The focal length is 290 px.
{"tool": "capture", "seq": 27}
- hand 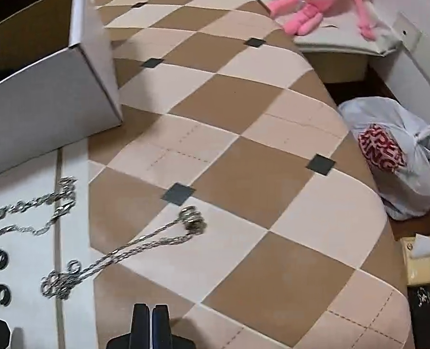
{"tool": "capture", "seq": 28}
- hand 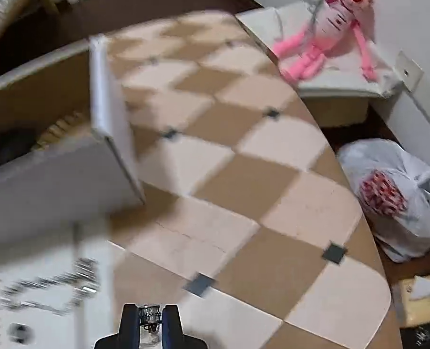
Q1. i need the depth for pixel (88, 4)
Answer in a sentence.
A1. Judging by eye, pixel (88, 4) is 176.0 centimeters from the camera.

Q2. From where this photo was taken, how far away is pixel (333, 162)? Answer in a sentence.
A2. The estimated depth of pixel (333, 162) from the camera is 20.2 centimeters.

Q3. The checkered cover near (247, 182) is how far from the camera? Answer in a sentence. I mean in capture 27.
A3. From the lens, the checkered cover near (247, 182) is about 16.1 centimeters away.

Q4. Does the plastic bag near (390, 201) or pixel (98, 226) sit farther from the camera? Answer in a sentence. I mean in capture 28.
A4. Out of the plastic bag near (390, 201) and pixel (98, 226), the one further from the camera is the plastic bag near (390, 201).

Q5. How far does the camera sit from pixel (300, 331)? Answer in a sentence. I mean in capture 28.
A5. Relative to the camera, pixel (300, 331) sits at a depth of 13.8 centimeters.

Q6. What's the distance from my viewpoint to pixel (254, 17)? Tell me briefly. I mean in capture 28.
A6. The camera sees pixel (254, 17) at a depth of 84.0 centimeters.

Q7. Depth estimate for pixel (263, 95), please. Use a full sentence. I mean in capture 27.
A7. The distance between the camera and pixel (263, 95) comes out to 19.3 centimeters.

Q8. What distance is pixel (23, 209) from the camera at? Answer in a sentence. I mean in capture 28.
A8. Relative to the camera, pixel (23, 209) sits at a depth of 15.5 centimeters.

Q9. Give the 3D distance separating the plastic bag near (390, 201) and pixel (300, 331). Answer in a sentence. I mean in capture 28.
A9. A string stretched from the plastic bag near (390, 201) to pixel (300, 331) would measure 45.4 centimeters.

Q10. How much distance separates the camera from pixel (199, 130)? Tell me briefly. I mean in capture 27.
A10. The depth of pixel (199, 130) is 18.1 centimeters.

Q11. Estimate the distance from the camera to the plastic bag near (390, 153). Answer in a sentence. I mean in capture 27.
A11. The plastic bag near (390, 153) lies at roughly 48.0 centimeters from the camera.

